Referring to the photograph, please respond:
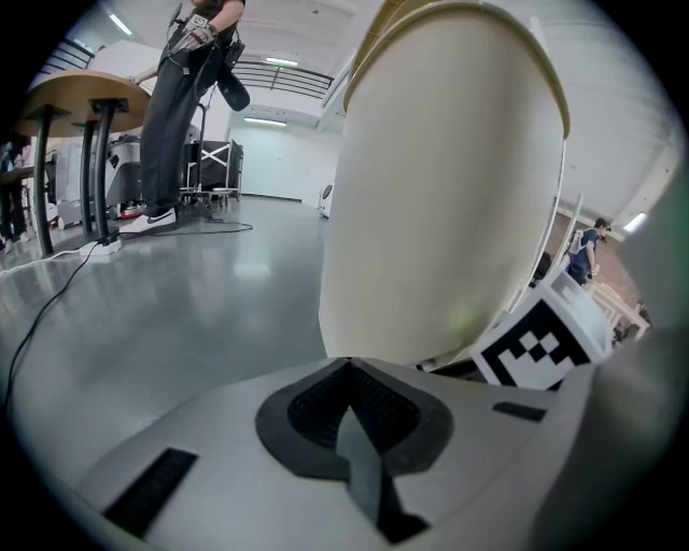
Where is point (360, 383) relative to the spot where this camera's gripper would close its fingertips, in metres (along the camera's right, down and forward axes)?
(0.000, 0.011, -0.023)

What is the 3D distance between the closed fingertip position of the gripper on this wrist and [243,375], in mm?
166

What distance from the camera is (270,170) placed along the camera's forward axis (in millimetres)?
3474

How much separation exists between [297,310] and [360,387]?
0.802 feet

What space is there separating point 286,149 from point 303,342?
4800mm

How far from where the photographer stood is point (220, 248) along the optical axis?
491 mm

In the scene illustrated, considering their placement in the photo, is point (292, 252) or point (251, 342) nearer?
point (251, 342)

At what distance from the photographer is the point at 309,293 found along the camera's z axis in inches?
14.64

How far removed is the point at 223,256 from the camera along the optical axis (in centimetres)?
43.7

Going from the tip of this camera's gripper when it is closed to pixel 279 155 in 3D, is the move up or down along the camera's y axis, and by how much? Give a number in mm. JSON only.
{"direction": "up", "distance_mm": 3114}

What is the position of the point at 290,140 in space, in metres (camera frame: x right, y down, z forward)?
(-1.420, -3.458, 3.301)

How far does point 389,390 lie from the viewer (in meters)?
0.065

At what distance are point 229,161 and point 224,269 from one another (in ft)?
6.196

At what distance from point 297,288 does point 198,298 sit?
216mm

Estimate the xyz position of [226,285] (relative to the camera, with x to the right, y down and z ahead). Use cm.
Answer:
(-27.2, 2.2, 32.2)

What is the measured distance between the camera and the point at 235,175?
1.684 m

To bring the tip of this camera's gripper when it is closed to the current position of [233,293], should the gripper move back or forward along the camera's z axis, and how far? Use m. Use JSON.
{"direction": "forward", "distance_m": 0.194}

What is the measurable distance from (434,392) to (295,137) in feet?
16.529

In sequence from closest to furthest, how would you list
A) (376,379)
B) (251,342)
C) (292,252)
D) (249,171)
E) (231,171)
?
(376,379) → (251,342) → (292,252) → (231,171) → (249,171)

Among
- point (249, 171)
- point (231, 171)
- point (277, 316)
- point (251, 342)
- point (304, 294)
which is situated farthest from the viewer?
point (249, 171)

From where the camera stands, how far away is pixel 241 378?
163 mm

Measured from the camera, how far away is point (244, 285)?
1.109ft

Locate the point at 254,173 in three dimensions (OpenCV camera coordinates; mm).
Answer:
(-2301, -2584, 3379)

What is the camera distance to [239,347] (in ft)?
0.665

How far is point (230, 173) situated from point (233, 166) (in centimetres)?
11.4

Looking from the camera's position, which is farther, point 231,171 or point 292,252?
point 231,171

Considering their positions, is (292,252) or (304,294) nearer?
(304,294)
